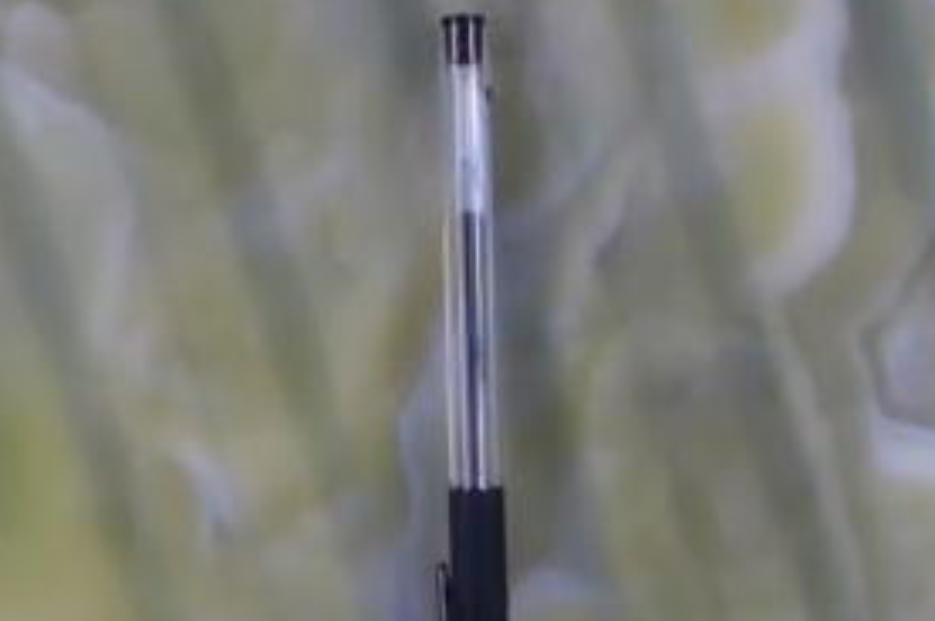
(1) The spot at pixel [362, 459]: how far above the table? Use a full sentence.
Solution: Measured up from the table, the spot at pixel [362, 459] is at 0.0 centimeters.
